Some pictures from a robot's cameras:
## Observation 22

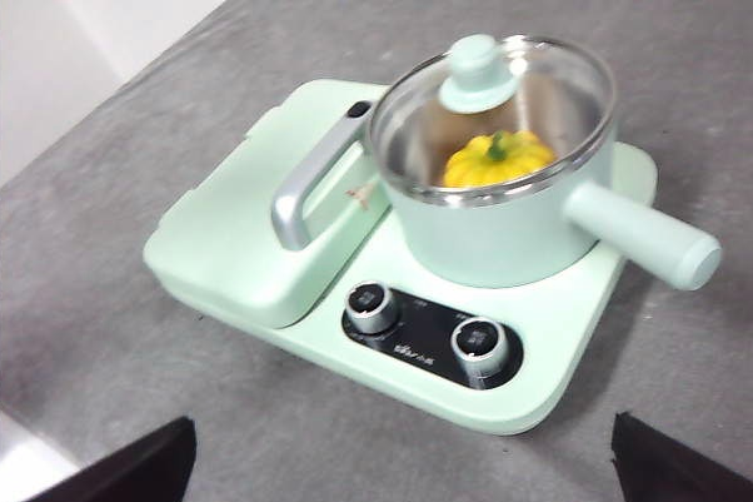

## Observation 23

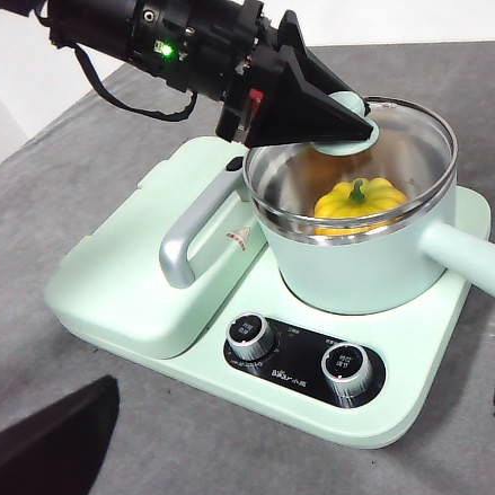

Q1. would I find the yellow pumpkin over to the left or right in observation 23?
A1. Right

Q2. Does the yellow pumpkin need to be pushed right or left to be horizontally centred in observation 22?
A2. Left

